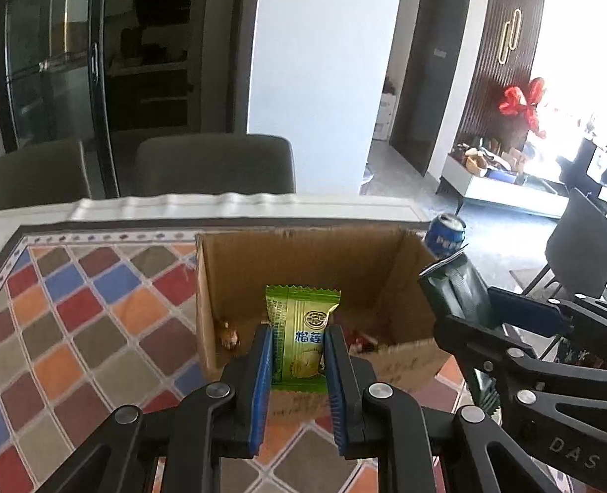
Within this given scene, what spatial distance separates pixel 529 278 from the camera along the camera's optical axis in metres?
1.750

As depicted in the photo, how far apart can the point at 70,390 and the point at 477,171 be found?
2478 millimetres

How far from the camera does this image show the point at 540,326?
125mm

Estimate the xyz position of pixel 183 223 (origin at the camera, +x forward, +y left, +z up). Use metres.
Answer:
(0.542, 0.226, 0.045)

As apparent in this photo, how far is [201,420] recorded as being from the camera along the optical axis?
0.202 ft

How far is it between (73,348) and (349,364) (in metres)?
0.395

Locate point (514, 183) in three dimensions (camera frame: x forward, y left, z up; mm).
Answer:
(2119, -1808, 553)

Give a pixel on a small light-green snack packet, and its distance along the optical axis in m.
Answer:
(301, 333), 0.118 m

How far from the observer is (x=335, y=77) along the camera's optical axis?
1186 millimetres

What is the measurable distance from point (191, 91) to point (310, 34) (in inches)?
26.67

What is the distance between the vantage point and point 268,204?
0.628m

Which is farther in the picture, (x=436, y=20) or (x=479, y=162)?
(x=436, y=20)

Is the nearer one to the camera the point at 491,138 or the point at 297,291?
the point at 297,291

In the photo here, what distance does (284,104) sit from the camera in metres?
1.235

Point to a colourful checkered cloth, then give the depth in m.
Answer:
(69,331), 0.321 m

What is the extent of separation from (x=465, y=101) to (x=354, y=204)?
2140mm

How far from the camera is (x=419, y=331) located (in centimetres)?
32.1

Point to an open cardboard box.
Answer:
[406, 266]

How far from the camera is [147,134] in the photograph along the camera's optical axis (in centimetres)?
275.9

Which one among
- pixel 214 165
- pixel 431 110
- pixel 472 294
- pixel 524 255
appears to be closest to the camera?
pixel 472 294
